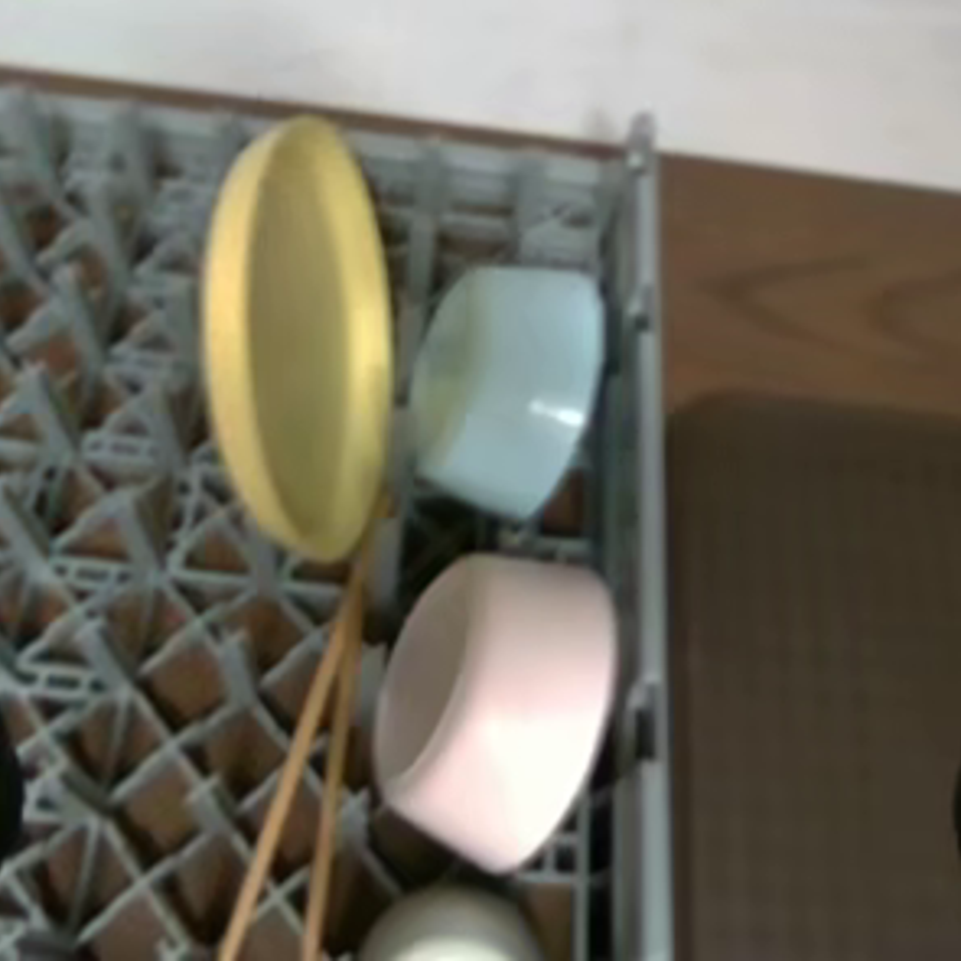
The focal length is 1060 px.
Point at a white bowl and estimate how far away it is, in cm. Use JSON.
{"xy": [500, 702], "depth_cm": 36.3}
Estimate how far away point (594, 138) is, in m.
0.673
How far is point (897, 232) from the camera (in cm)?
66.5
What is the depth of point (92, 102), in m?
0.607
